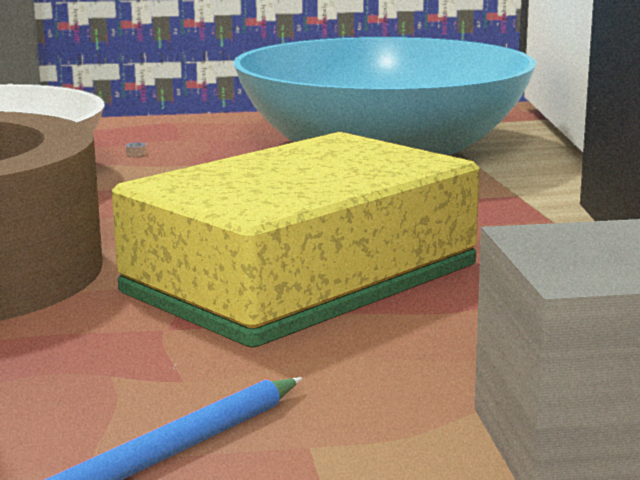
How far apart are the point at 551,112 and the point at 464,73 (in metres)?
0.051

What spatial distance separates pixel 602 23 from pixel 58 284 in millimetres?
232

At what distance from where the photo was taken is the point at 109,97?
347.6cm

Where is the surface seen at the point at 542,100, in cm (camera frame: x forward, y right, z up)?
(62.8, 11.9, 7.5)

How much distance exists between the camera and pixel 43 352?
35.5 centimetres

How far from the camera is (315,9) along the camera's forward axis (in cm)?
346.2

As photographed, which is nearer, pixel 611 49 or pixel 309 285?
pixel 309 285

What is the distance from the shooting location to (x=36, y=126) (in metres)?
0.433

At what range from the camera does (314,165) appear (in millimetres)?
414

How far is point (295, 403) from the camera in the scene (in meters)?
0.321

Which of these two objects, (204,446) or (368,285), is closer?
(204,446)

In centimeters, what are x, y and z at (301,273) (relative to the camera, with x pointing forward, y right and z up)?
(36.3, -0.6, -1.0)

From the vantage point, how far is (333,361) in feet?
1.140

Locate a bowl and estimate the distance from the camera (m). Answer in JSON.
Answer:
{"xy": [387, 108], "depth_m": 0.512}

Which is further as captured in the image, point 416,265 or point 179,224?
point 416,265

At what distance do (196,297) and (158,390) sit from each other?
4.7 cm

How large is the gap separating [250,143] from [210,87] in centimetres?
293.4

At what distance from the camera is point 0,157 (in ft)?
1.462

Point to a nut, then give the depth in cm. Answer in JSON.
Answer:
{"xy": [136, 149], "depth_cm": 58.1}
